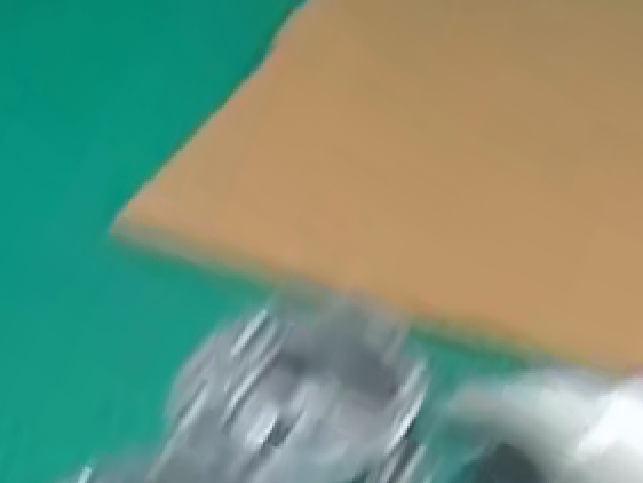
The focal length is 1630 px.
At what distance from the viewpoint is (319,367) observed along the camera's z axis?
0.775 meters

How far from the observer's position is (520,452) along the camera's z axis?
25.29 inches

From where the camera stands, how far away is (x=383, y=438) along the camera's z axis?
26.91 inches

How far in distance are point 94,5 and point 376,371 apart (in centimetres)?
85.0

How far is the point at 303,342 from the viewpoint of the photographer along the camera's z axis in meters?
0.772

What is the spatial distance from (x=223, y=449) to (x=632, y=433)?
20.8cm

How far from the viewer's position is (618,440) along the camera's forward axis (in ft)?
1.974

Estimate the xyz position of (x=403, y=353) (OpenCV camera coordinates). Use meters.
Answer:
(0.037, 0.051, 0.741)

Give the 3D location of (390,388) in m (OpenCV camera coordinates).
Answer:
(0.031, 0.067, 0.744)

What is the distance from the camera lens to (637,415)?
60.2 cm

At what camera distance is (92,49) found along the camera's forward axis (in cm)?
155.4

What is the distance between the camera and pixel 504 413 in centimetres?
64.6

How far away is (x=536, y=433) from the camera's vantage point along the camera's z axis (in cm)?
63.3

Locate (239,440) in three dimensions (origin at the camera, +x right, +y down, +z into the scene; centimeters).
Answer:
(-3.7, 8.9, 73.8)

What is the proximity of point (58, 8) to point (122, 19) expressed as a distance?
0.062 m
